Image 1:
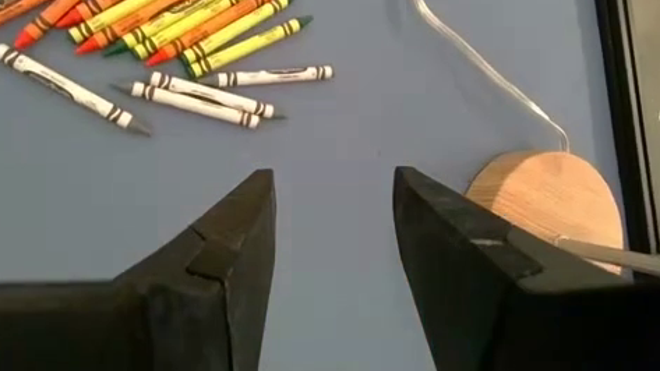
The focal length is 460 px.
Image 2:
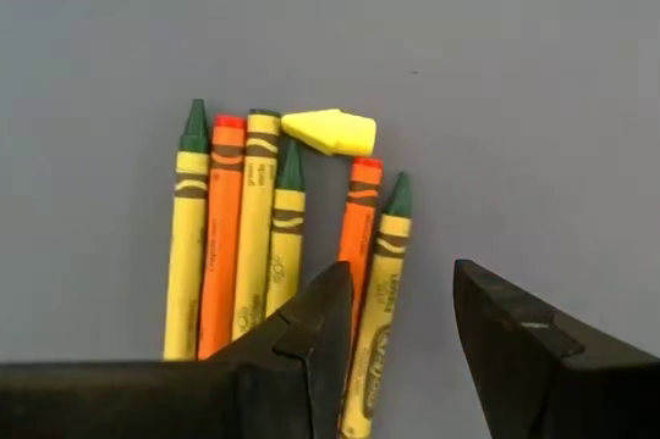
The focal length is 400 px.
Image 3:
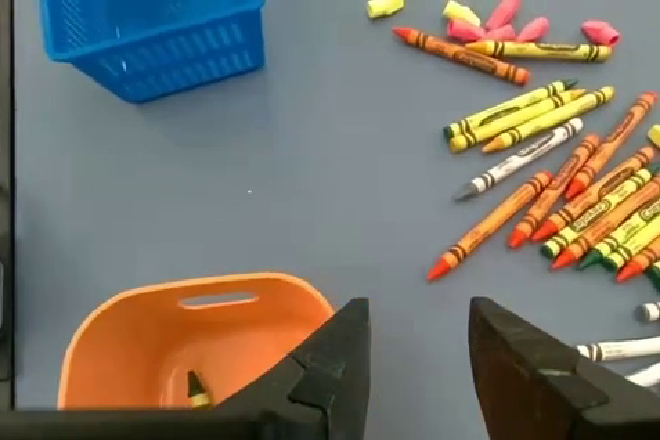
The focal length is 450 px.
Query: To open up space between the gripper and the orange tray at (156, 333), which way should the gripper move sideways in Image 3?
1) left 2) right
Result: 2
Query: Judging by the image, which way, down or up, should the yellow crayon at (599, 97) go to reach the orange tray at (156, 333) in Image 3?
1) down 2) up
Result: 1
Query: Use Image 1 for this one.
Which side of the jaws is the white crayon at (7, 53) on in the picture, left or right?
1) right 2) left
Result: 2
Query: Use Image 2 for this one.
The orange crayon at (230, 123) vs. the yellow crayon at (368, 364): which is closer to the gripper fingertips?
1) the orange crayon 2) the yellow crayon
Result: 2
